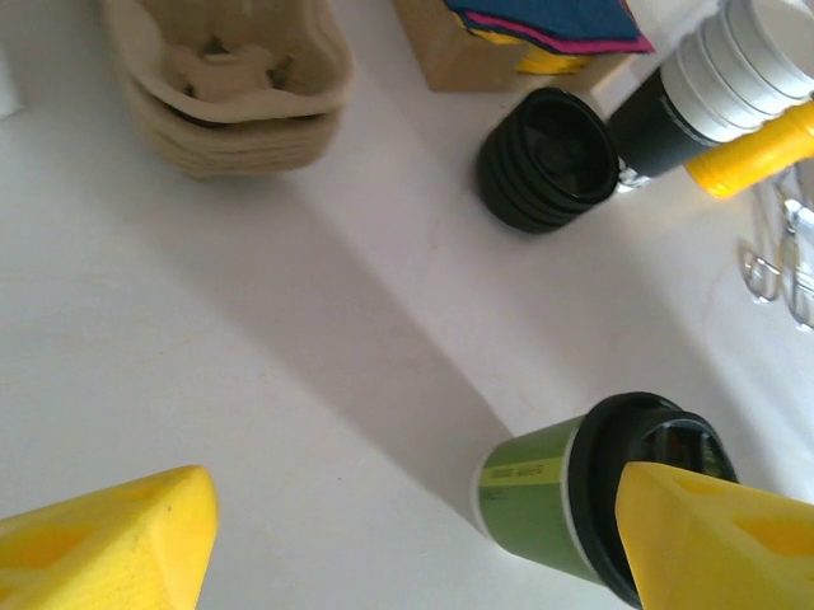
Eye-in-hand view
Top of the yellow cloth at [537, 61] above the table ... 64 mm
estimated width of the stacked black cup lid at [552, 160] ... 100 mm
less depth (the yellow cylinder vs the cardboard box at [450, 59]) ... the cardboard box
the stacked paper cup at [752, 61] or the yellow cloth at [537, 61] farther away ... the yellow cloth
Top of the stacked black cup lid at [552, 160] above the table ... 67 mm
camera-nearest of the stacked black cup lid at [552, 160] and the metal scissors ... the stacked black cup lid
